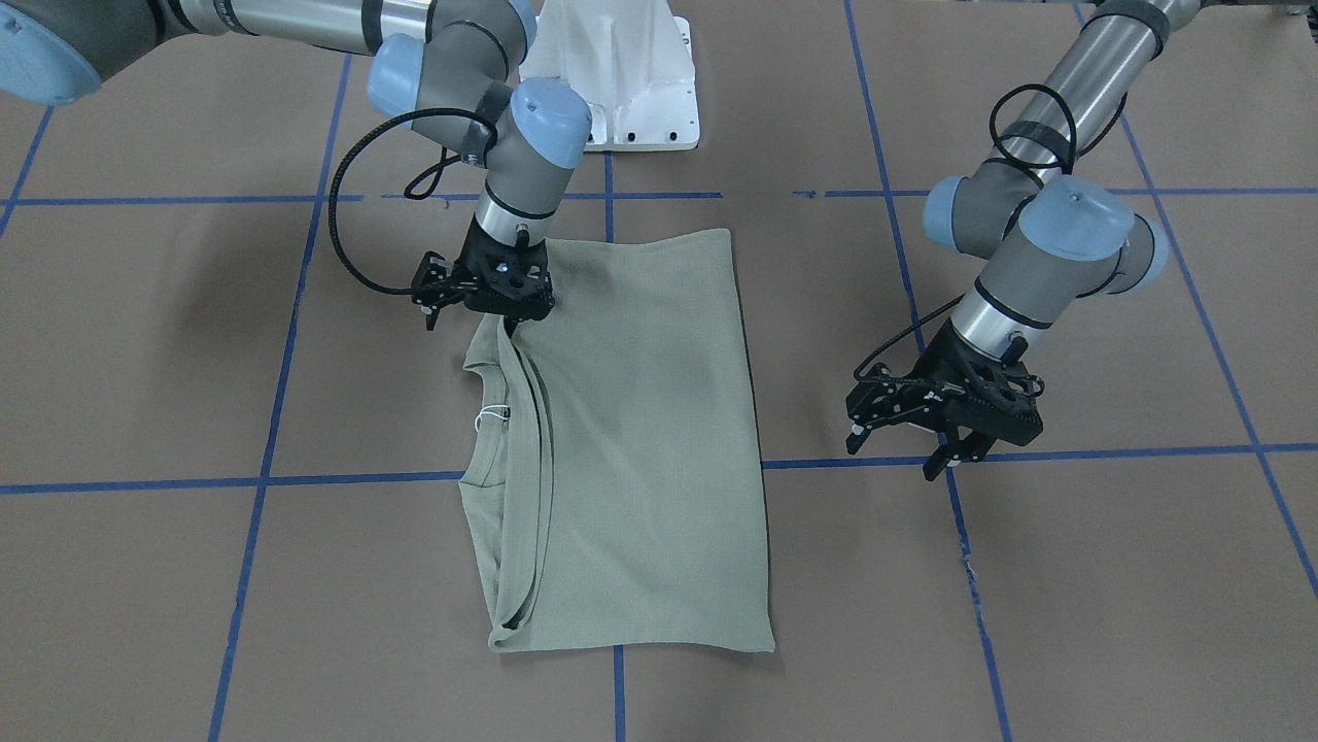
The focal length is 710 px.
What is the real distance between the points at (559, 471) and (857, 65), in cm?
79.9
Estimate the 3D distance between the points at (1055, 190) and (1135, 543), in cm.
48.6
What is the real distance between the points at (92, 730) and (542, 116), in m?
0.738
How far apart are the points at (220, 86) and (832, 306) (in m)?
0.952
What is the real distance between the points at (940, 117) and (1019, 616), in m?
0.724
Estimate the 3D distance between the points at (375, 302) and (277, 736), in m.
0.498
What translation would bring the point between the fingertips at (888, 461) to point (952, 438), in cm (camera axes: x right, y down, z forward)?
4.9, -2.9, -5.0
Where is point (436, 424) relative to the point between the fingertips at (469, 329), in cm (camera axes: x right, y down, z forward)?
-3.6, 11.4, -1.1
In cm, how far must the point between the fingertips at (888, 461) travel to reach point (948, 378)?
14.0
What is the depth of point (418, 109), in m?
0.629
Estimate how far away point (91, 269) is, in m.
0.913
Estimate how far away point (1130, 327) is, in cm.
94.9
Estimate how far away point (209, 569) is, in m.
0.769
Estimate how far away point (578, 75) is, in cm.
101.9
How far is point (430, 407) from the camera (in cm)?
85.3
